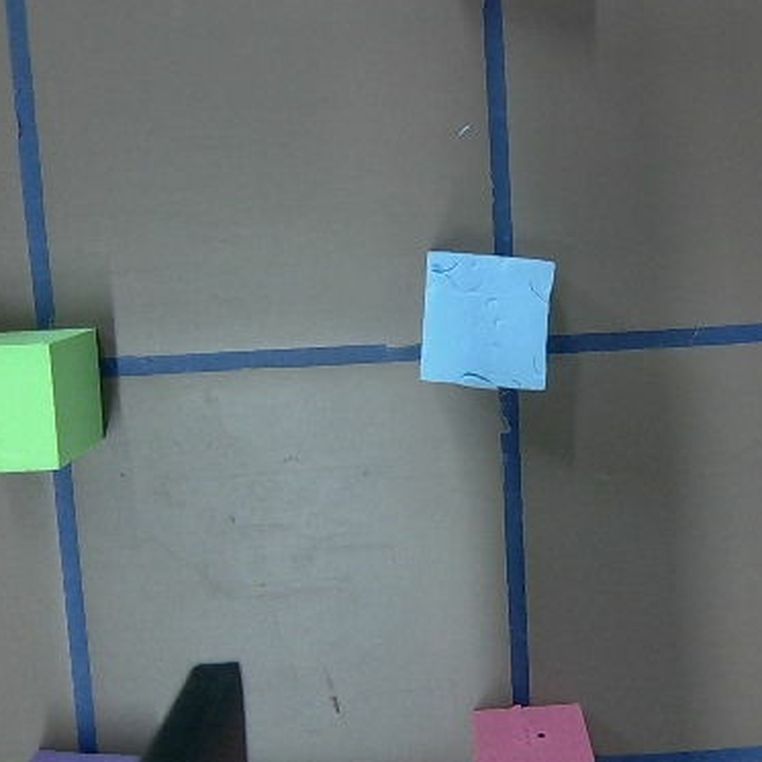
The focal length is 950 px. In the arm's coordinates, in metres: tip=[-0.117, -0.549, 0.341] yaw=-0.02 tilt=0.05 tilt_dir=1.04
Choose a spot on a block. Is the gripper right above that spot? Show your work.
Block: at (13, 397)
Going straight down, the gripper lands at: (465, 402)
Gap right in the picture ≈ -0.210 m
Gap up in the picture ≈ 0.016 m
Picture right, in the arm's axes = (cos(yaw), sin(yaw)) = (cos(-0.02), sin(-0.02)) = (1.000, -0.020)
Picture up, in the arm's axes = (-sin(yaw), cos(yaw)) = (0.020, 1.000)
Move = gap right × picture right + gap up × picture up = -0.210 × (1.000, -0.020) + 0.016 × (0.020, 1.000) = (-0.210, 0.020) m
Goal = tip + move = (-0.117, -0.549) + (-0.210, 0.020) = (-0.327, -0.529) m
Distance to move = √((-0.210)² + 0.020²) = 0.211 m
Lined up (within 0.02 m)? 0.211 ≥ 0.02, so no
